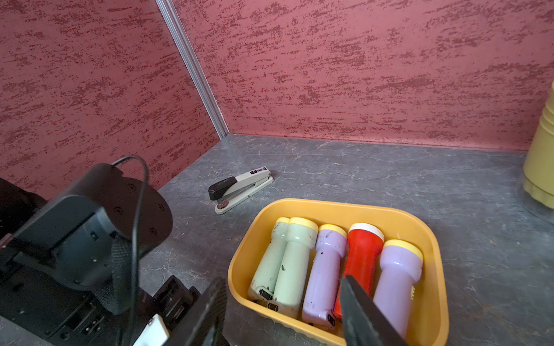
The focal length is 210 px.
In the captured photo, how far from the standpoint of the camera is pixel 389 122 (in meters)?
0.497

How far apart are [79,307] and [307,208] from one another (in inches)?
10.81

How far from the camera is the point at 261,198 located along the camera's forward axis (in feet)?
1.603

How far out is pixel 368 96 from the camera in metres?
0.488

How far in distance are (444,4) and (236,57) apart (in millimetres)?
504

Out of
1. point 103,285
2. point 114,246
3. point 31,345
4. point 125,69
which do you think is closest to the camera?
point 114,246

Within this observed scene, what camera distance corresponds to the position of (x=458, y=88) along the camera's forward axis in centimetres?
38.8

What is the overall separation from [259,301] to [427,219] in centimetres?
27.8

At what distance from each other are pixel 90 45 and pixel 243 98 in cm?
41.3

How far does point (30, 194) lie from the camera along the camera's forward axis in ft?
0.609

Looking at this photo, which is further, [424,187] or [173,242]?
[173,242]

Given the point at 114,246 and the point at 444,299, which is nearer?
the point at 114,246

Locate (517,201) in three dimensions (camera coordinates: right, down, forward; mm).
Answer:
(355, 39, 305)

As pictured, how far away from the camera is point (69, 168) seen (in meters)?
0.550

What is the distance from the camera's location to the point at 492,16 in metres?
0.314

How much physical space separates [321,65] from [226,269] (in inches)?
18.34

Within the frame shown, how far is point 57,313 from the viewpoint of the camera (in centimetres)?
16.0

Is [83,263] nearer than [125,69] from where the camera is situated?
Yes

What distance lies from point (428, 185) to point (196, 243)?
45.7cm

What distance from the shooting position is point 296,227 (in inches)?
11.89

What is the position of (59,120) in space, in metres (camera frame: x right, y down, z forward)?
(-0.534, -0.119, 0.523)

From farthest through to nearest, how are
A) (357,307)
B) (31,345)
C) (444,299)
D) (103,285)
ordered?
(31,345) → (444,299) → (103,285) → (357,307)

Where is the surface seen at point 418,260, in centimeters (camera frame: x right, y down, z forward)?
(16.9, 9.7, 25.1)
